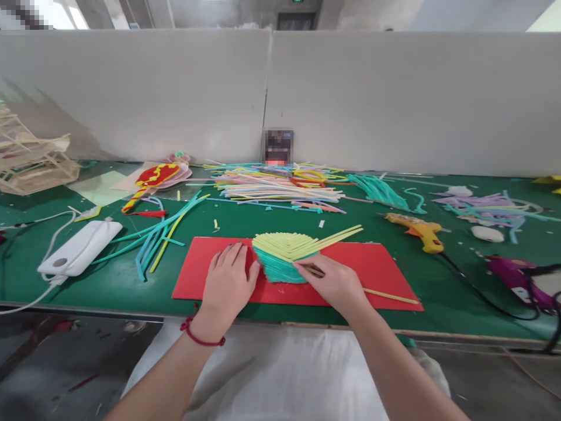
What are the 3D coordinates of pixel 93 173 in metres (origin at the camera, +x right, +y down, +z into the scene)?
(-0.651, -0.175, 0.519)

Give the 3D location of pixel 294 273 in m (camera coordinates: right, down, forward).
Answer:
(0.021, 0.146, 0.326)

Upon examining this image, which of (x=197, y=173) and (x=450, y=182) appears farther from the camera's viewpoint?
(x=450, y=182)

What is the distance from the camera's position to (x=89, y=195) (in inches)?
16.66

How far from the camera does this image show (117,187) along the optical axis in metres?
0.467

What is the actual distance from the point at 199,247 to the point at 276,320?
0.680 ft

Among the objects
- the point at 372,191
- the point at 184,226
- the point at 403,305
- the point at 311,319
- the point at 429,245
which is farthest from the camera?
the point at 372,191

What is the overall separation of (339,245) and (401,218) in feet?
0.626

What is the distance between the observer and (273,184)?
0.511 meters

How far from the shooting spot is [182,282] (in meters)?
0.282

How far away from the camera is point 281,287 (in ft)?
1.010

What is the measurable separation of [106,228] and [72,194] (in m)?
0.266

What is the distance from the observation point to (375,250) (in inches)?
16.24

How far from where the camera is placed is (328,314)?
29.6cm

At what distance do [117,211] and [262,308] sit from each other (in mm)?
447

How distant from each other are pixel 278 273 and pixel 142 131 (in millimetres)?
678

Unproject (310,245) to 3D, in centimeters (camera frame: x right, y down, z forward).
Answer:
(5.6, 9.3, 38.4)

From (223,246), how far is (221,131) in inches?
17.74

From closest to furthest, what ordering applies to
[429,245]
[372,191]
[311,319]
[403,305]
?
[311,319] < [403,305] < [429,245] < [372,191]

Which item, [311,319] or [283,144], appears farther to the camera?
[283,144]

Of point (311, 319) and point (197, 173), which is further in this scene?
point (197, 173)

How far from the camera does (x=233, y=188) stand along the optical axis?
0.481 meters

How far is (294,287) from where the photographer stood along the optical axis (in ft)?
1.026
